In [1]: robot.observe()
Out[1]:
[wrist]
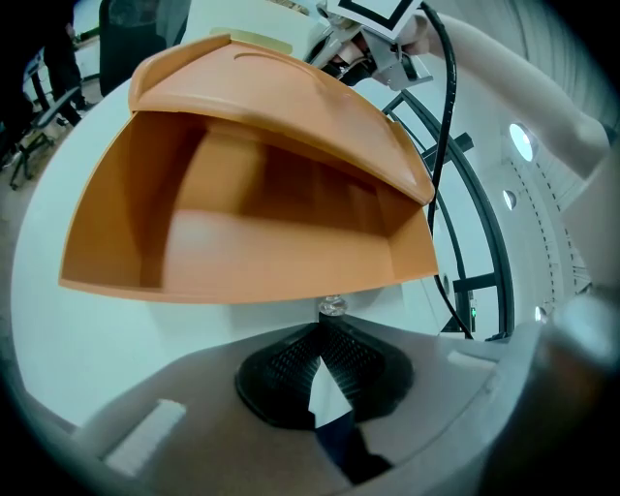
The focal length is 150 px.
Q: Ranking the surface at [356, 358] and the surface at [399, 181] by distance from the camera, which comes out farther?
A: The surface at [399, 181] is the farther one.
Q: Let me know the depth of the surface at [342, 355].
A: It's roughly 76 mm from the lens.
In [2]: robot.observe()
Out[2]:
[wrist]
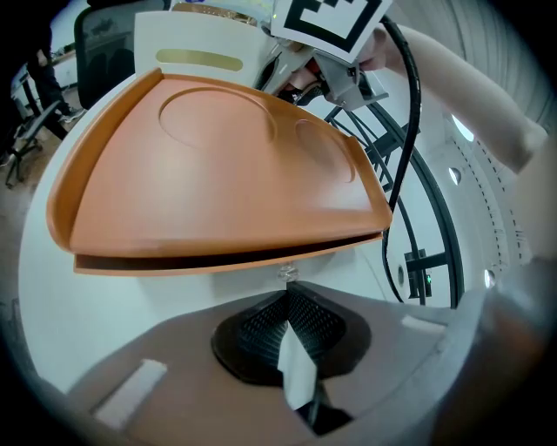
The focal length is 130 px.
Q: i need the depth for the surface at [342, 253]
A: Roughly 212 mm.
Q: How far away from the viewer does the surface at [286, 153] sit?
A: Approximately 90 mm.
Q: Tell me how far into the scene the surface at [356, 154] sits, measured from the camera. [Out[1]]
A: Roughly 78 mm from the viewpoint.
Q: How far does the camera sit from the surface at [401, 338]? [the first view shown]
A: Approximately 61 mm.
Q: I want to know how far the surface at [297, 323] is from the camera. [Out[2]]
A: Roughly 86 mm from the viewpoint.
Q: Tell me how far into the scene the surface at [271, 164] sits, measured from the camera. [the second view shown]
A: Approximately 80 mm.
